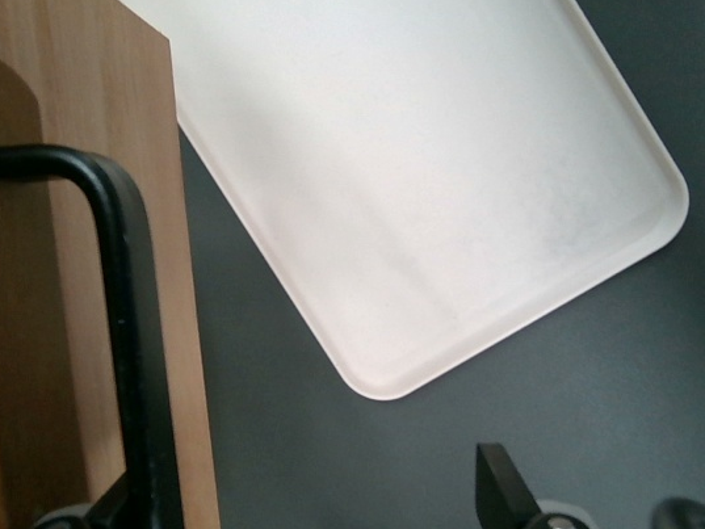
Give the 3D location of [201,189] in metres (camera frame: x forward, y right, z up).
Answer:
(0.384, -0.114, 0.056)

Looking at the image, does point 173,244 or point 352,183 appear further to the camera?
point 352,183

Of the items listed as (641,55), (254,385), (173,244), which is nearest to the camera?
(173,244)

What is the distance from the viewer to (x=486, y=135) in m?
0.351

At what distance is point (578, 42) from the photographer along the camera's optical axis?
0.338m

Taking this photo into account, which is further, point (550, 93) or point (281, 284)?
point (281, 284)

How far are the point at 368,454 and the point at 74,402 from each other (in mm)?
288

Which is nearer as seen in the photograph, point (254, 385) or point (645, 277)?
point (645, 277)

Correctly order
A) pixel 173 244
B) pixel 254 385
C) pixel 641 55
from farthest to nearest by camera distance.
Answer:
pixel 254 385, pixel 641 55, pixel 173 244

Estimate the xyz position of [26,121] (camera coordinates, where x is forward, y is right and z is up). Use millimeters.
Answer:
(131, -84, 37)

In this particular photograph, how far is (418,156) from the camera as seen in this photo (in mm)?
359

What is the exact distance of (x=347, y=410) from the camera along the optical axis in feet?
1.271

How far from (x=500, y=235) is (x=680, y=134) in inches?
5.27

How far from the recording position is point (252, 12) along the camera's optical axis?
0.364m

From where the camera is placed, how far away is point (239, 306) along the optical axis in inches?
15.37

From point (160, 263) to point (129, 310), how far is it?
88mm

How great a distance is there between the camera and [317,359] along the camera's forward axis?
0.386 m

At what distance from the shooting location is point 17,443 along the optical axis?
116 millimetres

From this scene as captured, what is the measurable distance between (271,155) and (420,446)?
0.246m

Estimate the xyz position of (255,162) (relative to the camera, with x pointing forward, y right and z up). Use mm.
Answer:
(374, -71, 75)

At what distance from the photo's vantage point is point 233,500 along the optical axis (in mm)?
409

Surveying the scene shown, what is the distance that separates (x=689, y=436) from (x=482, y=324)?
0.554ft

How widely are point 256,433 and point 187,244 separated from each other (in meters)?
0.230
